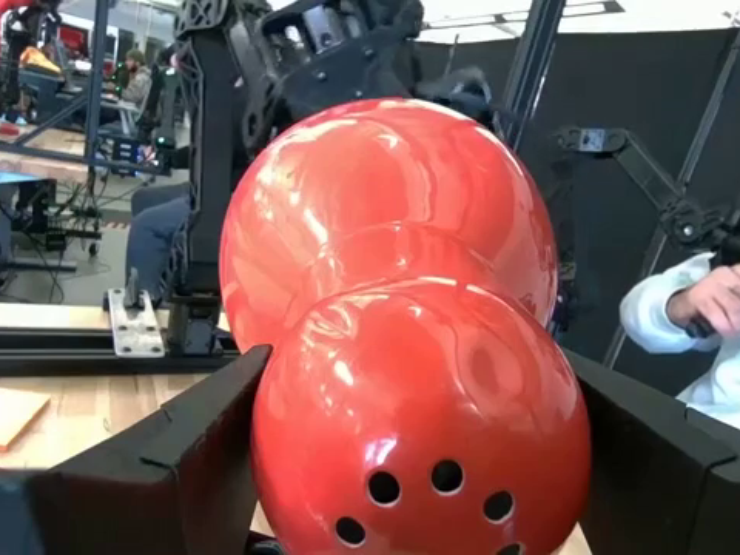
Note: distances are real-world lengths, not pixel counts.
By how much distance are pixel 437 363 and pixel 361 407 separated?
0.039ft

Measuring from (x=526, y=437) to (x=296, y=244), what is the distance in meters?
0.063

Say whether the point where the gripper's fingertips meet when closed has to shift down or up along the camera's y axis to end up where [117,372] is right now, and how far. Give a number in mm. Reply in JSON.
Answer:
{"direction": "down", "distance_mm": 80}

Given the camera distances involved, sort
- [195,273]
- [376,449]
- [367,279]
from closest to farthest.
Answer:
[376,449] < [367,279] < [195,273]

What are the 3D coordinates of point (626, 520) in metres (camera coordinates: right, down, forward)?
(0.039, 0.037, 0.075)

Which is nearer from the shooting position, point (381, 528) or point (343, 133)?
point (381, 528)

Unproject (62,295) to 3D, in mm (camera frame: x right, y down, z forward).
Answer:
(-1356, 79, 2180)

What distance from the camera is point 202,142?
1.605 ft

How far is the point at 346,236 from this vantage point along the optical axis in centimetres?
10.4

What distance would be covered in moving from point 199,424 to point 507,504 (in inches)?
1.71

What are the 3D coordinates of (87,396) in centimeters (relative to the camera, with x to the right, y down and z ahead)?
(-27.3, 11.5, 47.7)

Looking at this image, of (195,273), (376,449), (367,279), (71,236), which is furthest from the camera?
(71,236)

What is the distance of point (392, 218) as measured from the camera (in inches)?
4.12

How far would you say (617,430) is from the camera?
0.076 meters

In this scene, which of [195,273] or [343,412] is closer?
[343,412]

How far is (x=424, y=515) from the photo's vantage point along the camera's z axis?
6.5 centimetres

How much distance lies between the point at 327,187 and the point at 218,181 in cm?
42.5

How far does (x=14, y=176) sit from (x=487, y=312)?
1832mm

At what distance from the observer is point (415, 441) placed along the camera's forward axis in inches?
2.54

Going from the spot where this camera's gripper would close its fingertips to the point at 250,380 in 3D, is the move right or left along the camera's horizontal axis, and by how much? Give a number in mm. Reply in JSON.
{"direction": "left", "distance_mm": 30}

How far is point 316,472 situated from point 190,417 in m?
0.020

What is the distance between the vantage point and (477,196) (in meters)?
0.107

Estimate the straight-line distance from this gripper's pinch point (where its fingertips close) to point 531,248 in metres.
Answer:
0.037

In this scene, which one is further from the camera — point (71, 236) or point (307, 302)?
point (71, 236)

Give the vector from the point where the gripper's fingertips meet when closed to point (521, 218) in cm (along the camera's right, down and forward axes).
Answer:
(2.4, -3.3, 0.2)

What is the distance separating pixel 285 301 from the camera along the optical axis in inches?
4.31

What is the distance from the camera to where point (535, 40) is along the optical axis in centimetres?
60.0
